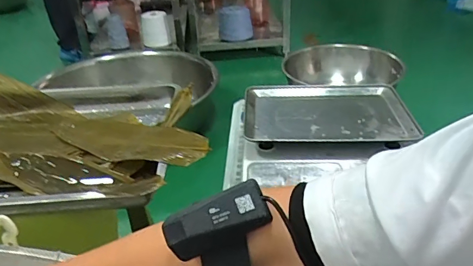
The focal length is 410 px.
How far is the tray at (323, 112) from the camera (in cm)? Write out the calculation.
Endpoints: (244, 121), (417, 122)
Physical size ≈ 36.2 cm
Apparent size = √((417 - 244)² + (122 - 121)²) = 173 px
Depth = focal length · physical size / apparent size = 410 · 36.2 / 173 = 85.8 cm
